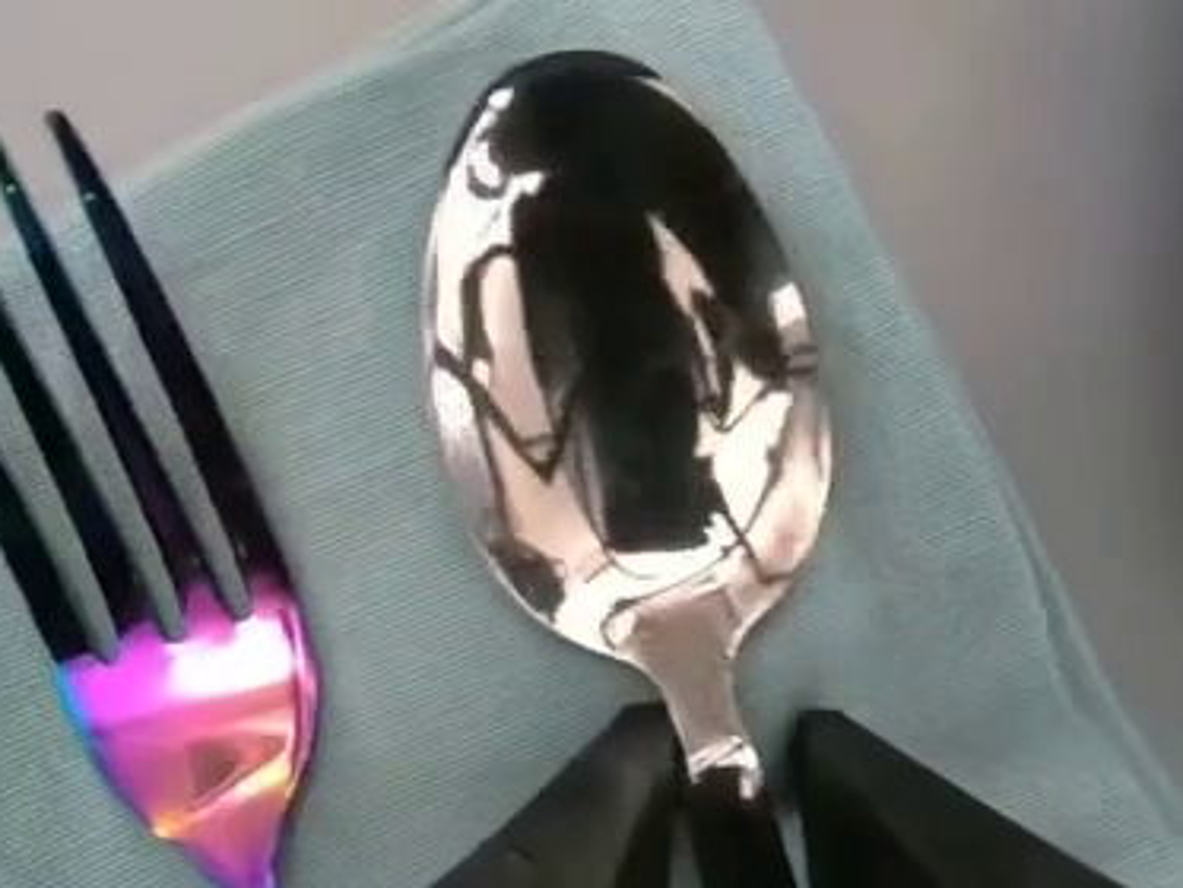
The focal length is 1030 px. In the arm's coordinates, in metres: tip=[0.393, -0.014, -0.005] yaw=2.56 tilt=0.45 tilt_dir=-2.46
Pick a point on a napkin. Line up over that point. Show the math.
Napkin: at (899, 604)
Going straight down, the gripper lands at: (742, 760)
Offset right in the image: about 0.016 m
Offset up in the image: about 0.016 m
Image right, in the arm's axes = (cos(yaw), sin(yaw)) = (cos(2.56), sin(2.56)) = (-0.836, 0.549)
Image up, in the arm's axes = (-sin(yaw), cos(yaw)) = (-0.549, -0.836)
Move = offset right * image right + offset up * image up = 0.016 * (-0.836, 0.549) + 0.016 * (-0.549, -0.836) = (-0.022, -0.005) m
Target = tip + move = (0.393, -0.014) + (-0.022, -0.005) = (0.371, -0.019) m
Length of the move = sqrt((-0.022)^2 + (-0.005)^2) = 0.023 m
Lined up before the move (within 0.02 m)? 0.023 >= 0.02, so no
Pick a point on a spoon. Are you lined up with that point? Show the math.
Spoon: at (626, 413)
Going straight down, the gripper lands at: (742, 760)
Offset right in the image: about -0.013 m
Offset up in the image: about 0.034 m
Image right, in the arm's axes = (cos(yaw), sin(yaw)) = (cos(2.56), sin(2.56)) = (-0.836, 0.549)
Image up, in the arm's axes = (-sin(yaw), cos(yaw)) = (-0.549, -0.836)
Move = offset right * image right + offset up * image up = -0.013 * (-0.836, 0.549) + 0.034 * (-0.549, -0.836) = (-0.008, -0.036) m
Target = tip + move = (0.393, -0.014) + (-0.008, -0.036) = (0.385, -0.050) m
Length of the move = sqrt((-0.008)^2 + (-0.036)^2) = 0.037 m
Lined up (within 0.02 m)? 0.037 >= 0.02, so no
